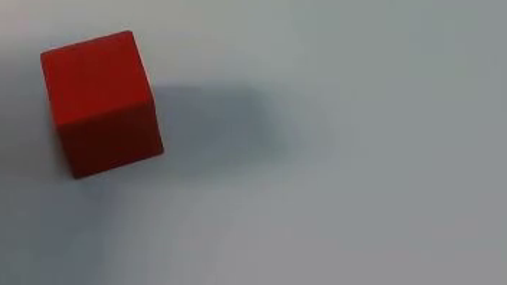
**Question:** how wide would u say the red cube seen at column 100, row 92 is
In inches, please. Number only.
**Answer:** 1.9

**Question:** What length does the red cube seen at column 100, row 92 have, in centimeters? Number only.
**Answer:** 6.7

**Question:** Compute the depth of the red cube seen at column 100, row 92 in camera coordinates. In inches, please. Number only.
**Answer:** 17.1

